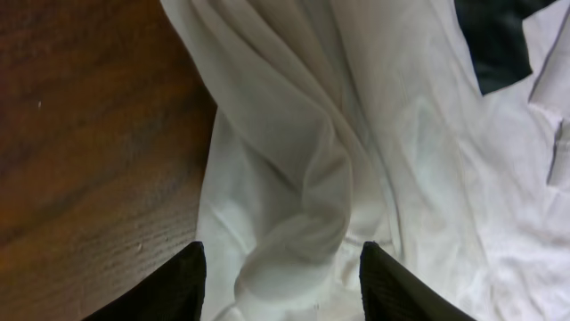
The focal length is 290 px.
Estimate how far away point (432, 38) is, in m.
0.109
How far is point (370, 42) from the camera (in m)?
0.103
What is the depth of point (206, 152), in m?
0.126
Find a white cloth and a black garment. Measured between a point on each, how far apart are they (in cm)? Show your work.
White cloth: pixel (367, 152), depth: about 11.0 cm
Black garment: pixel (490, 18), depth: about 11.1 cm
Offset across the image: about 7.1 cm
Depth offset = 11.1 - 11.0 = 0.1 cm
Total distance = sqrt(offset across the image^2 + depth offset^2) = sqrt(7.1^2 + 0.1^2) = 7.1 cm
